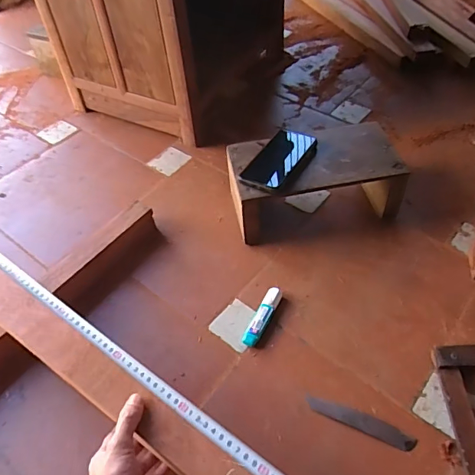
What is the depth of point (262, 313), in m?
0.704
